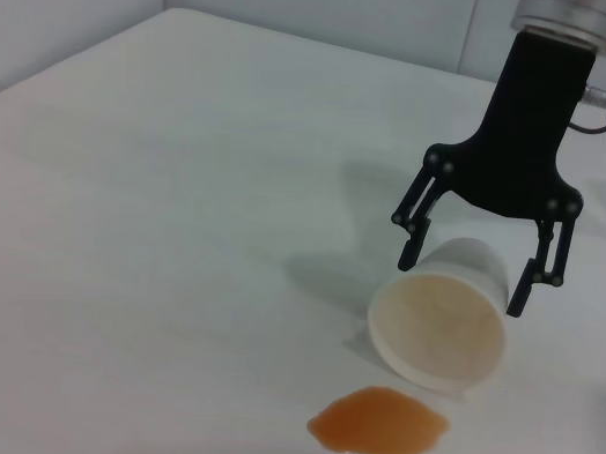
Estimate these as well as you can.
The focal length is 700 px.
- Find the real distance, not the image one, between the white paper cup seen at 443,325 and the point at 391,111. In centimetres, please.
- 35.5 cm.
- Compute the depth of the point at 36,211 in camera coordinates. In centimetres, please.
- 46.9 cm.
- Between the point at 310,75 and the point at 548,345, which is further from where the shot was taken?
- The point at 310,75.
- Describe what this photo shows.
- A black robot gripper with two jointed fingers reaches down over a white, cup-like object lying on its side with its open end facing the camera. Just below it is a flat orange piece with an uneven outline. The rest of the view is mostly a plain, pale surface.
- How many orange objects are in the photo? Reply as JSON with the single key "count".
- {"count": 1}
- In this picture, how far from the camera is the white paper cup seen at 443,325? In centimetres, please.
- 42.4 cm.
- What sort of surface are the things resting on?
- They are on a smooth, plain whitish-grey surface.
